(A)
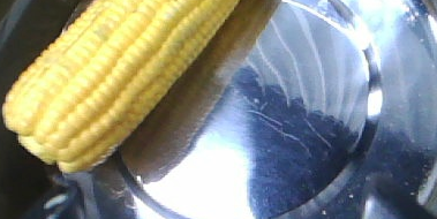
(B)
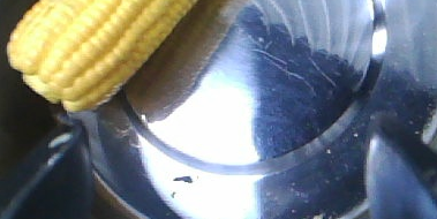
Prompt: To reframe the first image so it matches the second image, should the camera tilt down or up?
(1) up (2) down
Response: (2)

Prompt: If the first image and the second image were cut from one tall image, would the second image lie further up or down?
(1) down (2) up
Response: (1)

